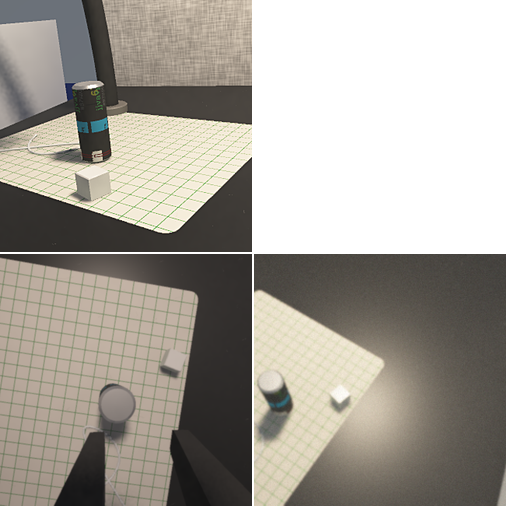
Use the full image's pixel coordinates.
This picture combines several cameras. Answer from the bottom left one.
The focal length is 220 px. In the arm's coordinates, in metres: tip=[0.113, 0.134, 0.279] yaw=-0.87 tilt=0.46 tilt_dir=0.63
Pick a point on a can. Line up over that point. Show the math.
Can: at (116, 403)
Spot straight below the gripper: (111, 394)
Error right in the picture ≈ 0.007 m
Error up in the picture ≈ -0.012 m
Picture right, in the arm's axes = (cos(yaw), sin(yaw)) = (cos(-0.87), sin(-0.87)) = (0.645, -0.764)
Picture up, in the arm's axes = (-sin(yaw), cos(yaw)) = (0.764, 0.645)
Move = error right × picture right + error up × picture up = 0.007 × (0.645, -0.764) + (-0.012) × (0.764, 0.645) = (-0.005, -0.013) m
New position = tip + move = (0.113, 0.134) + (-0.005, -0.013) = (0.108, 0.121) m
Distance to move = √((-0.005)² + (-0.013)²) = 0.014 m
Lined up before the move (within 0.02 m)? 0.014 < 0.02, so yes
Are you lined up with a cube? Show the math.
Cube: at (173, 360)
Spot straight below the gripper: (111, 394)
Error right in the picture ≈ 0.122 m
Error up in the picture ≈ 0.053 m
Picture right, in the arm's axes = (cos(yaw), sin(yaw)) = (cos(-0.87), sin(-0.87)) = (0.645, -0.764)
Picture up, in the arm's axes = (-sin(yaw), cos(yaw)) = (0.764, 0.645)
Move = error right × picture right + error up × picture up = 0.122 × (0.645, -0.764) + 0.053 × (0.764, 0.645) = (0.119, -0.059) m
New position = tip + move = (0.113, 0.134) + (0.119, -0.059) = (0.232, 0.075) m
Distance to move = √(0.119² + (-0.059)²) = 0.133 m
Lined up (within 0.02 m)? 0.133 ≥ 0.02, so no
